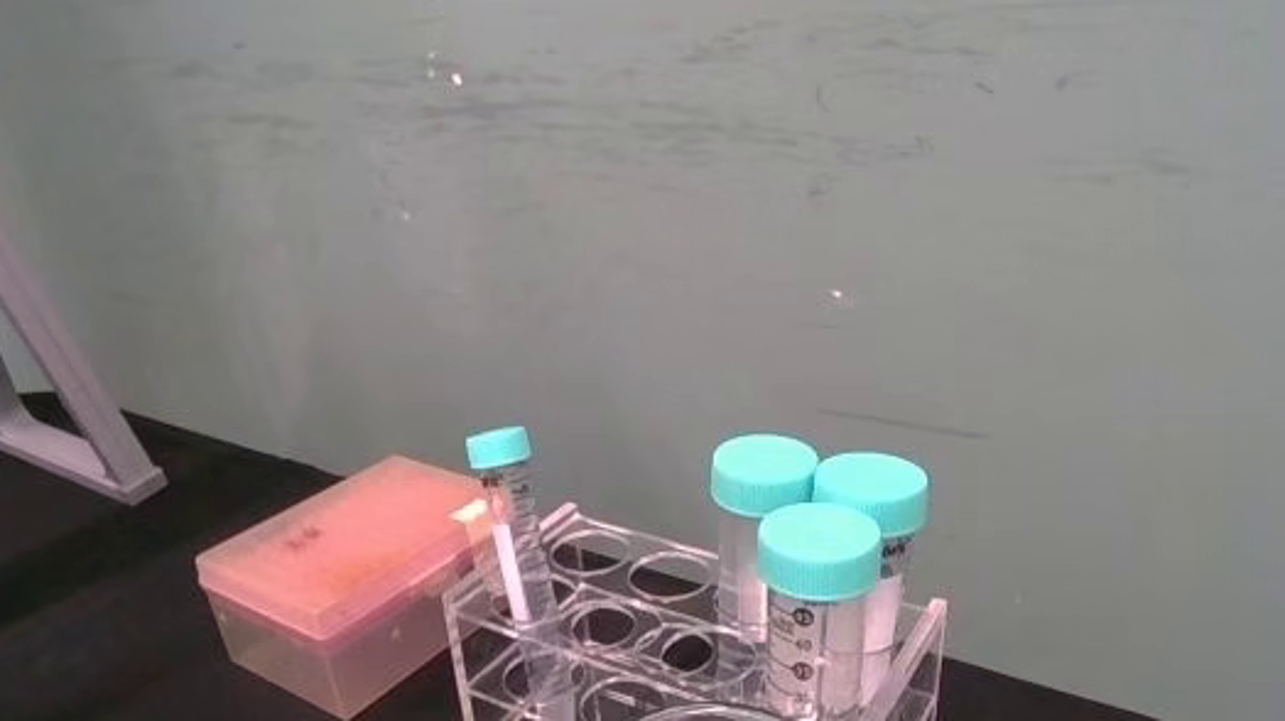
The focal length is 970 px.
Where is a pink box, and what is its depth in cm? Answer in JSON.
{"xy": [327, 589], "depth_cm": 38.4}
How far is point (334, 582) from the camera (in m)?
0.389
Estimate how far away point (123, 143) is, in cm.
104.6
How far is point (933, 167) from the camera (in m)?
0.603
